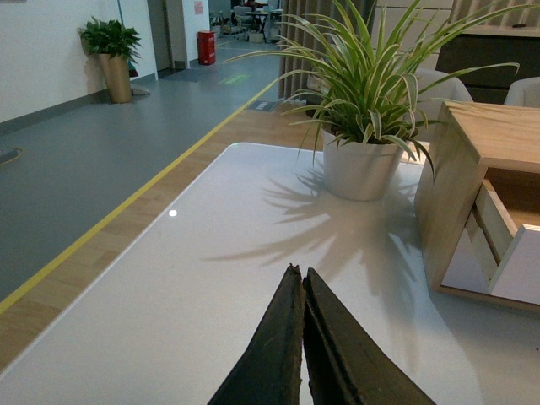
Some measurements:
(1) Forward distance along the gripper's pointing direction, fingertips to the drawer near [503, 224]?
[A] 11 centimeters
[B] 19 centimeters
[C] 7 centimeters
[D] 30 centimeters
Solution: B
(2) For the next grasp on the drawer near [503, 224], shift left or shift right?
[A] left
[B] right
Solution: B
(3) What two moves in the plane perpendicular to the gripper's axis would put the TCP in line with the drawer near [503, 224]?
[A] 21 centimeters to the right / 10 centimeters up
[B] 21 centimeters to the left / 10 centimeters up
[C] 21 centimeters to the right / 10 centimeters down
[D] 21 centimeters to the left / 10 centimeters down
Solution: C
